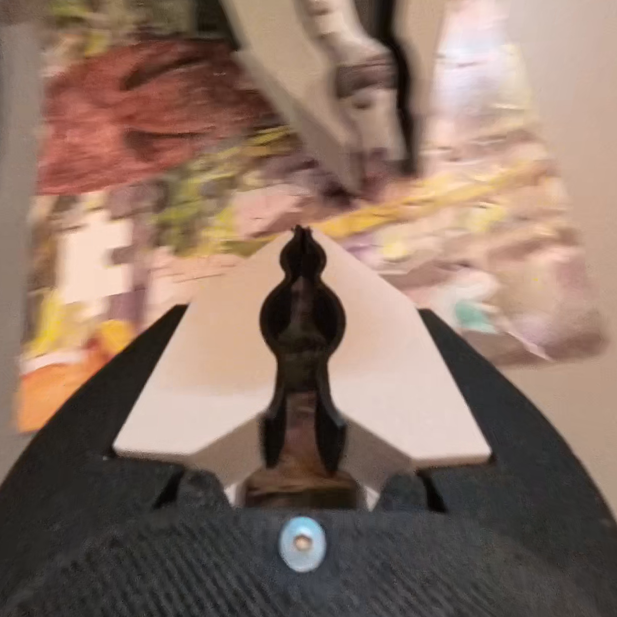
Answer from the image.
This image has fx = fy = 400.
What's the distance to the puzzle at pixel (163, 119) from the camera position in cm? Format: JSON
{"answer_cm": 17.7}
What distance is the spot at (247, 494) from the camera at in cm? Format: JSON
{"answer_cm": 14.6}
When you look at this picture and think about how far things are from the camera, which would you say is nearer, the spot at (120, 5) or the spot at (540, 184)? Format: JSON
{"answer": "spot at (540, 184)"}
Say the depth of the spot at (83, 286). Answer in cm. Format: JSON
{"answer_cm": 17.1}
